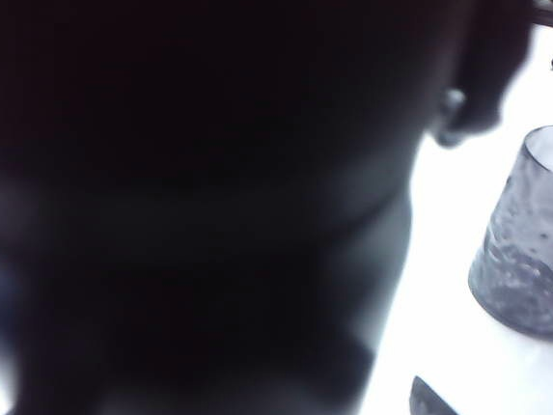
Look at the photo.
> Estimate how far from the lens the point at 370,391 is. (in m) Roughly is fine.
Looks like 0.22 metres.
> How far away does the point at 540,111 sit from the point where this was shot (m)? Roughly is fine.
About 0.51 metres.
> Could you estimate how far the point at 433,332 is from the camera (m)? Roughly is fine.
It's roughly 0.25 metres from the lens.
> I'd like the distance from the camera to the point at 531,345. (in m) Roughly is fine.
It's 0.24 metres away.
> I'd like to know the distance between the point at 531,345 and the point at 537,285. (in m) Roughly is fine.
About 0.04 metres apart.
> Distance between the point at 433,332 and the point at 370,391 please
(in m) Roughly is fine.
Approximately 0.06 metres.
> Say the depth of the point at 540,329. (in m) Roughly is fine.
Estimated at 0.24 metres.
